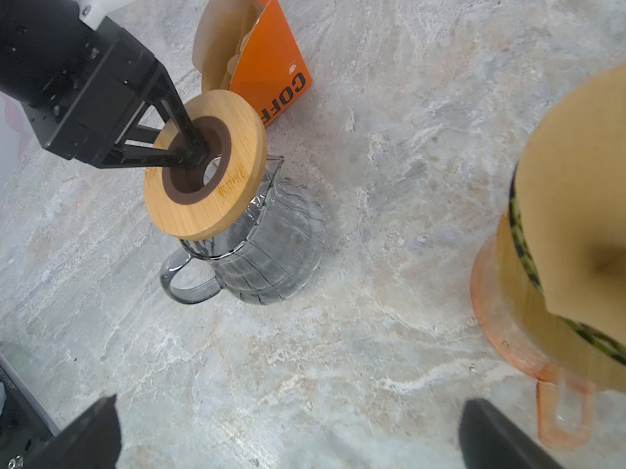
Viewed through the wrist-mounted camera, the orange cardboard box at (248, 59) is displaced vertically from the gripper's boresight by 57 millimeters up.
Along the tool axis, the orange cardboard box at (248, 59) sits beyond the tool tip by 267 millimeters.
Right now, the round wooden collar at (194, 210) is 160 millimeters from the gripper tips.
